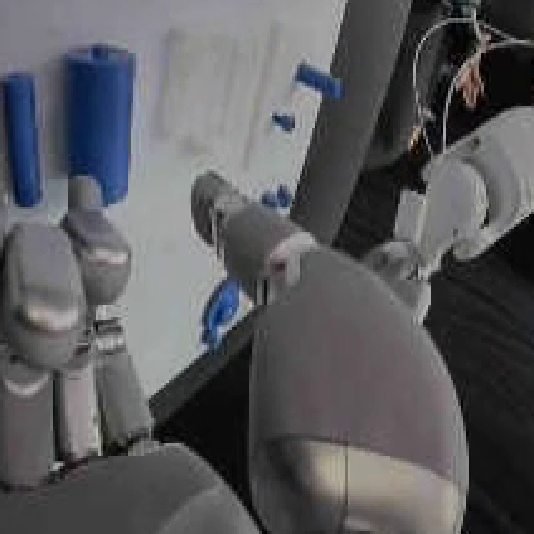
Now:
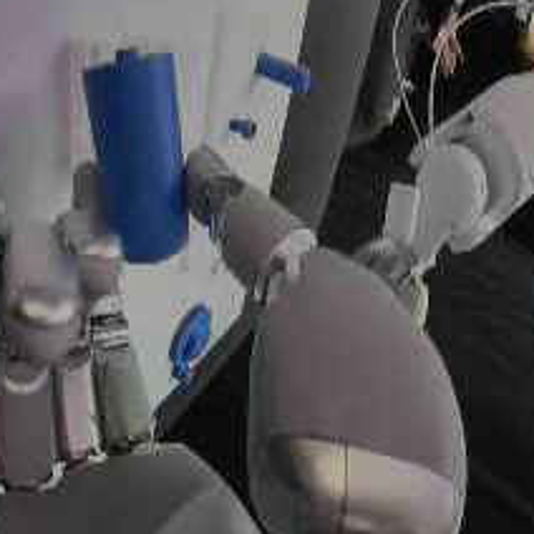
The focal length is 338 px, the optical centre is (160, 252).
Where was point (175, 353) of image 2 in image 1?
[206, 318]
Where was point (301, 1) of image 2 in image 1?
[334, 21]
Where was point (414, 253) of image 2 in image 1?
[420, 255]
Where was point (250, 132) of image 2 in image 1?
[290, 126]
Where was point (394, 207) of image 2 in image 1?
[403, 213]
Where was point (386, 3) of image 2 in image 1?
[411, 32]
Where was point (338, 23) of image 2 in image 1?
[364, 45]
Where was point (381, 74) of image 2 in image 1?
[403, 101]
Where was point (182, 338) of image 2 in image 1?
[214, 305]
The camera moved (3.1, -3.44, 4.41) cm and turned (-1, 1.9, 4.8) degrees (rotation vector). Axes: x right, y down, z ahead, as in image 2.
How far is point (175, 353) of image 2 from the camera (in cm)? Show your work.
Match in image 1: (206, 318)
Lens distortion: too large to triangulate
Depth by eye ~ 33.6 cm
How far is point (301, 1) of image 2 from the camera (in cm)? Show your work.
Match in image 1: (334, 21)
Lens distortion: too large to triangulate
Depth by eye ~ 27.2 cm
